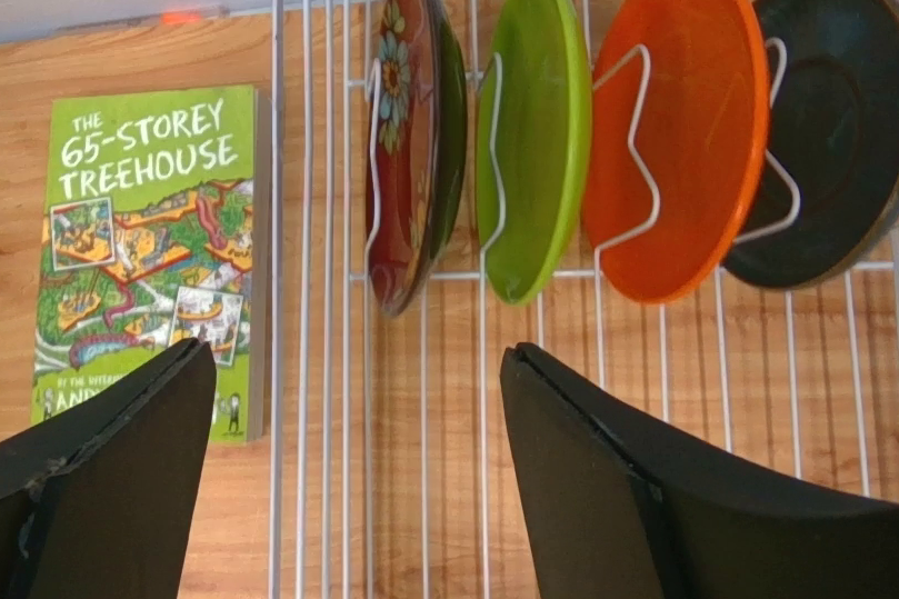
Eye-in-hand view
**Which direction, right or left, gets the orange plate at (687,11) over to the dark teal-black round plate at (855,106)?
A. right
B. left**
A

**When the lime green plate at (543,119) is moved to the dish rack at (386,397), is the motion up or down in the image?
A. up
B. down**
B

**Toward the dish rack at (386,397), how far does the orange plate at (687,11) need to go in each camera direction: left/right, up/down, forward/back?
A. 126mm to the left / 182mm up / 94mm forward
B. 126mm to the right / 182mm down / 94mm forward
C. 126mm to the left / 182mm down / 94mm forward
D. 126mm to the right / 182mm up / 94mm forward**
C

